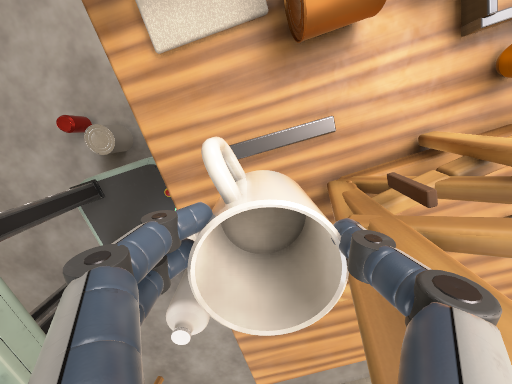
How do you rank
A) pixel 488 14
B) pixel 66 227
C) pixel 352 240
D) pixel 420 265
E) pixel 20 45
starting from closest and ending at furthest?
pixel 420 265, pixel 352 240, pixel 488 14, pixel 20 45, pixel 66 227

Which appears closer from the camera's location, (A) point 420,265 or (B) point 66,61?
(A) point 420,265

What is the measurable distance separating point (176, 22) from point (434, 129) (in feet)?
1.819

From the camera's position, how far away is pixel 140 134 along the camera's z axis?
4.129 ft

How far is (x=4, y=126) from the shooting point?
1.229 m

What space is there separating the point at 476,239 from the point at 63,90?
171.2cm

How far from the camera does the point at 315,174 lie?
48.0 cm

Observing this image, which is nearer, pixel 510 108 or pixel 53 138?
pixel 510 108

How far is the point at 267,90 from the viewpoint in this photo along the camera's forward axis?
1.409 feet

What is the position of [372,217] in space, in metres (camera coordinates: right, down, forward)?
(0.147, 0.032, 0.272)

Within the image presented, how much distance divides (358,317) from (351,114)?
15.58 inches

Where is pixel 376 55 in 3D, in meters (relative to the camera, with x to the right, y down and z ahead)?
(0.234, -0.265, 0.417)

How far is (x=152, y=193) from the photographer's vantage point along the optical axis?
3.580ft

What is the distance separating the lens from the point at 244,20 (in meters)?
0.388

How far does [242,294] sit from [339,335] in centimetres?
61.8

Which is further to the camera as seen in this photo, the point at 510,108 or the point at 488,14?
the point at 510,108

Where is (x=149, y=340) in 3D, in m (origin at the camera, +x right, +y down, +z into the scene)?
(-0.838, 1.168, 1.691)

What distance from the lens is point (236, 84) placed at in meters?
0.425

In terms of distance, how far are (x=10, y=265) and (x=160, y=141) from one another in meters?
1.907

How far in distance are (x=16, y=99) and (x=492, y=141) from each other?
76.04 inches

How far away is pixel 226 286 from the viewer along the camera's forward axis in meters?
0.153

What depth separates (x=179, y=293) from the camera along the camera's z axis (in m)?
1.220

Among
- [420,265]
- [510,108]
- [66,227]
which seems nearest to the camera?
[420,265]
